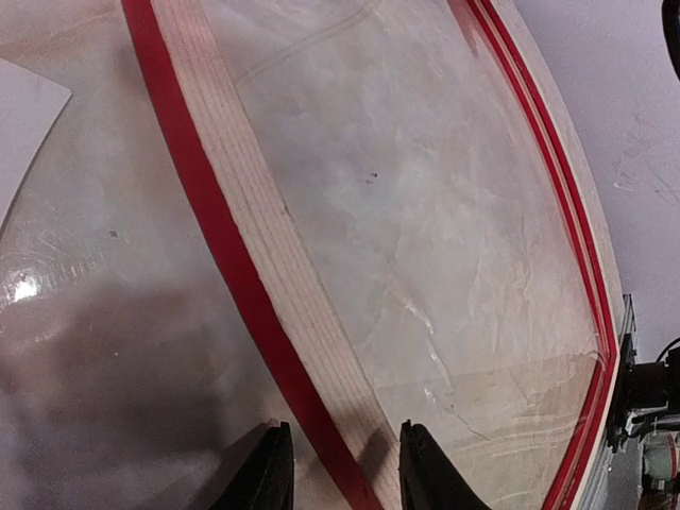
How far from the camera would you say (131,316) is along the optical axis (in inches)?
3.21

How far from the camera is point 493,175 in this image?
21.8 cm

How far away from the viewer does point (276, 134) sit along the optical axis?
12.0 centimetres

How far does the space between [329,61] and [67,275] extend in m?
0.128

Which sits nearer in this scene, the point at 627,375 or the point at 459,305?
the point at 459,305

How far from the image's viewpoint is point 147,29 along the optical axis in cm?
8.9

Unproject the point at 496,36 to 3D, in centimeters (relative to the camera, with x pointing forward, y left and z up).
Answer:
(29.3, -14.8, 20.8)

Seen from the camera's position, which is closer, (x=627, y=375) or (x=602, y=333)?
(x=602, y=333)

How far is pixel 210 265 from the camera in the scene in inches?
3.85

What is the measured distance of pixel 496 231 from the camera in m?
0.205

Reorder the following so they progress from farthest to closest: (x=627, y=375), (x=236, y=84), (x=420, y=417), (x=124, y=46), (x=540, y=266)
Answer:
1. (x=627, y=375)
2. (x=540, y=266)
3. (x=420, y=417)
4. (x=236, y=84)
5. (x=124, y=46)

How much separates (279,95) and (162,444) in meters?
0.116

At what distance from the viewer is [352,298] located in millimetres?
127

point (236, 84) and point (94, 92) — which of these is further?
point (236, 84)

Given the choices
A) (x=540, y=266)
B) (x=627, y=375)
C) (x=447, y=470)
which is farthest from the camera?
(x=627, y=375)

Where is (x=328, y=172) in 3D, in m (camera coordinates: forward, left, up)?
(0.131, 0.004, 0.030)

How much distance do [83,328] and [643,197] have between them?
0.690 m

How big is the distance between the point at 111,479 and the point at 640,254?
719 millimetres

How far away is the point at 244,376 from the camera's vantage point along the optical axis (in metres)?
0.097

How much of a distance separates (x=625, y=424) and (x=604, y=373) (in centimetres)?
12.3

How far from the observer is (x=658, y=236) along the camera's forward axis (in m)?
0.470

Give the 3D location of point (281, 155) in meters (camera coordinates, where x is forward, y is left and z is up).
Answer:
(0.120, 0.020, 0.033)

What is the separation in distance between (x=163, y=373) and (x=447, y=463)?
71 mm
